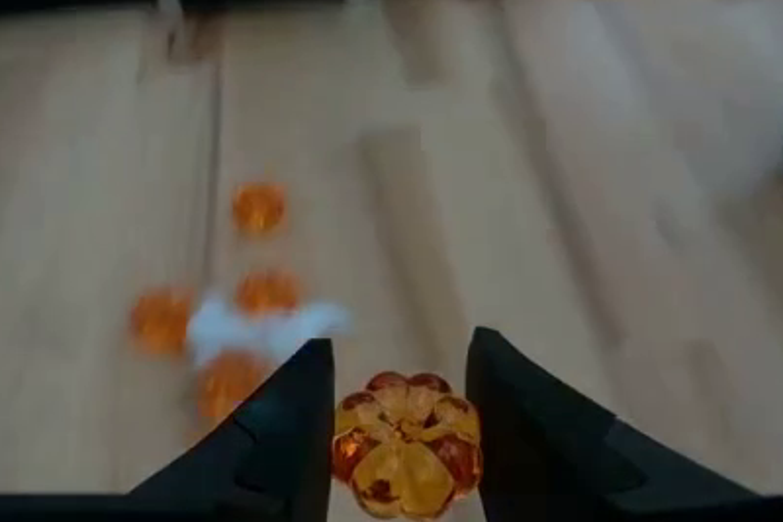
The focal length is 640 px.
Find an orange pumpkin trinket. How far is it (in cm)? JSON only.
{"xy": [408, 444], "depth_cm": 8.9}
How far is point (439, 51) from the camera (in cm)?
33.5
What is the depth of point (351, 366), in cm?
22.5
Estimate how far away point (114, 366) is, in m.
0.230
